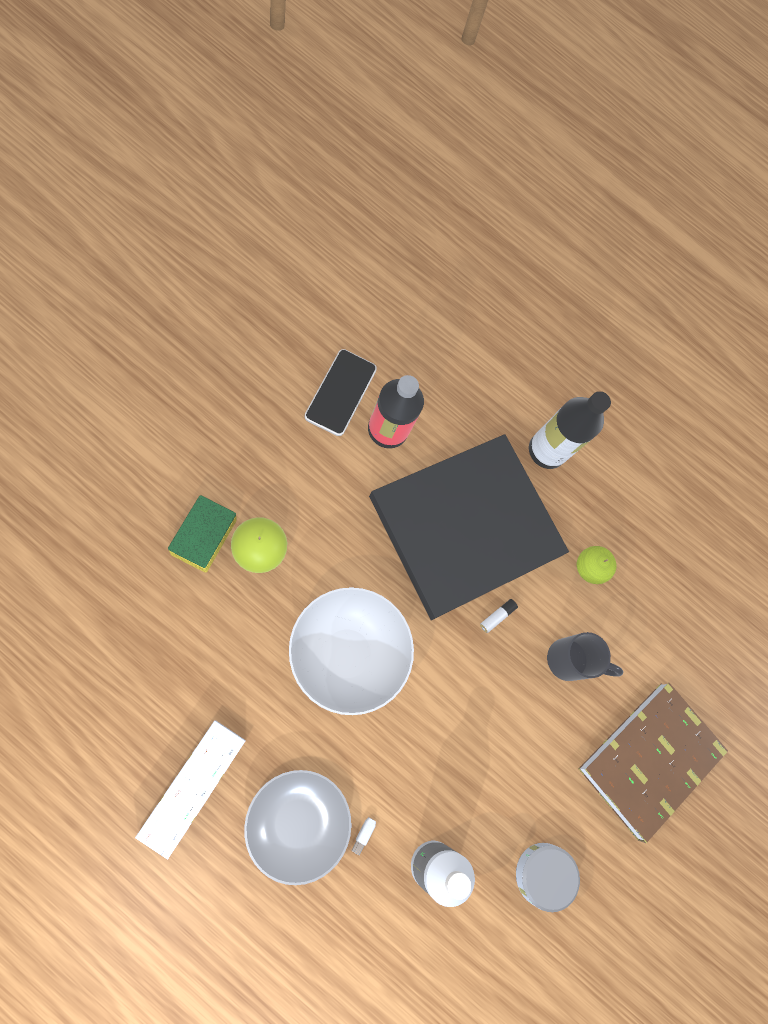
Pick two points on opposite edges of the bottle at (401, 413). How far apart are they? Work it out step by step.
Actual size ≈ 6.2 cm
Opposite edges: (377, 401), (415, 420)
Size in the image = √((415 − 377)² + (420 − 401)²) = 42 px
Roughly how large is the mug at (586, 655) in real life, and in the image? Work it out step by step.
Actual size ≈ 9.2 cm
Opposite edges: (547, 659), (609, 653)
Size in the image = √((609 − 547)² + (659 − 653)²) = 62 px
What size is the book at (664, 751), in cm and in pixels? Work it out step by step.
Actual size ≈ 20.0 cm
Opposite edges: (610, 807), (698, 716)
Size in the image = √((698 − 610)² + (807 − 716)²) = 127 px
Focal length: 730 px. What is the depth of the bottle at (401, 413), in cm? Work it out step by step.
Depth = focal length × actual size ÷ size in the image = 730 × 6.2 ÷ 42 = 107.8 cm
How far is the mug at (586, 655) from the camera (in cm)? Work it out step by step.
Depth = focal length × actual size ÷ size in the image = 730 × 9.2 ÷ 62 = 108.3 cm
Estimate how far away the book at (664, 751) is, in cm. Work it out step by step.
Depth = focal length × actual size ÷ size in the image = 730 × 20.0 ÷ 127 = 115.0 cm
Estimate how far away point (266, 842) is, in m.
0.997
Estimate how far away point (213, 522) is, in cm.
107.3
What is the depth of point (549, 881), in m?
1.020
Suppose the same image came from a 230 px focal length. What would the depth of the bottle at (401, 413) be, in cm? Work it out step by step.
Depth = focal length × actual size ÷ size in the image = 230 × 6.2 ÷ 42 = 34.0 cm
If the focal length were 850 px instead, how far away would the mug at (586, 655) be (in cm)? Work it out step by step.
Depth = focal length × actual size ÷ size in the image = 850 × 9.2 ÷ 62 = 126.1 cm
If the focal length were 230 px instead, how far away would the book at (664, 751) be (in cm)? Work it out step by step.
Depth = focal length × actual size ÷ size in the image = 230 × 20.0 ÷ 127 = 36.2 cm
